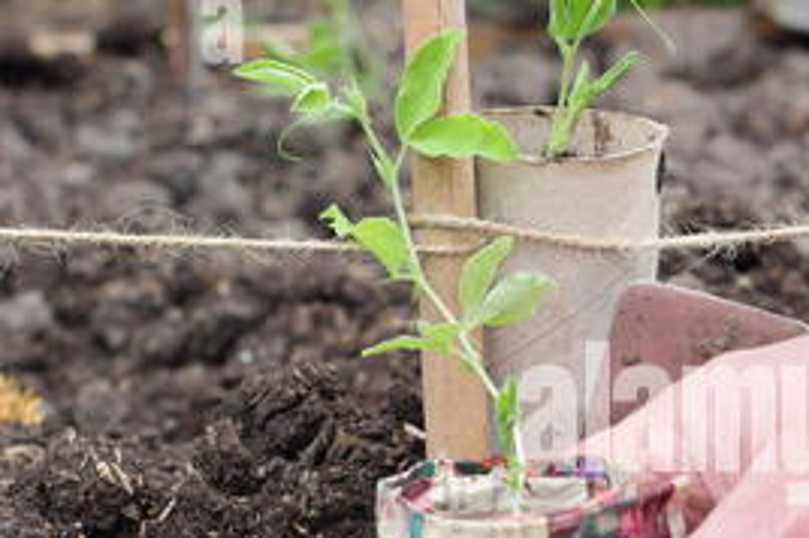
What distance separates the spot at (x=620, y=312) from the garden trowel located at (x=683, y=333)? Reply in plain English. The spot at (x=620, y=312) and the garden trowel located at (x=683, y=333) sit about 17 mm from each other.
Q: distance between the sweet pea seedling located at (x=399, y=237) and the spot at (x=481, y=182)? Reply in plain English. Measured in 3D, the distance from the sweet pea seedling located at (x=399, y=237) to the spot at (x=481, y=182) is 63 mm.
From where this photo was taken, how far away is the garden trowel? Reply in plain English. The distance between the lens and the garden trowel is 717 mm.
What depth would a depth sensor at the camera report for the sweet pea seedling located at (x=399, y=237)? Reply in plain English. The camera is separated from the sweet pea seedling located at (x=399, y=237) by 644 mm.
